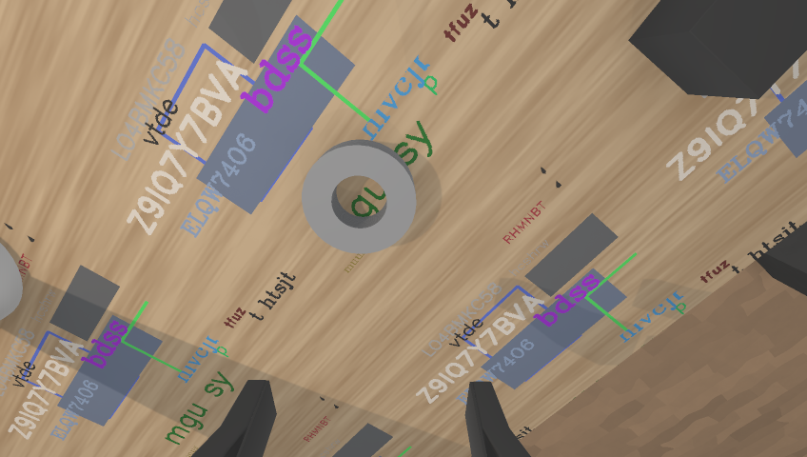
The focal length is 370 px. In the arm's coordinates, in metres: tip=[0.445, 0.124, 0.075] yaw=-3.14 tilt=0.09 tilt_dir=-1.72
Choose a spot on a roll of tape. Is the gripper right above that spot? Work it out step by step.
Roll of tape: at (349, 225)
Going straight down, the gripper lands at: (383, 245)
Error right in the image ~ -0.019 m
Error up in the image ~ 0.022 m
Image right, in the arm's axes = (cos(yaw), sin(yaw)) = (cos(-3.14), sin(-3.14)) = (-1.000, -0.002)
Image up, in the arm's axes = (-sin(yaw), cos(yaw)) = (0.002, -1.000)
Move = error right * image right + error up * image up = -0.019 * (-1.000, -0.002) + 0.022 * (0.002, -1.000) = (0.019, -0.022) m
Goal = tip + move = (0.445, 0.124) + (0.019, -0.022) = (0.464, 0.102) m
Distance to move = sqrt(0.019**2 + (-0.022)**2) = 0.029 m
Lined up (within 0.02 m)? 0.029 >= 0.02, so no
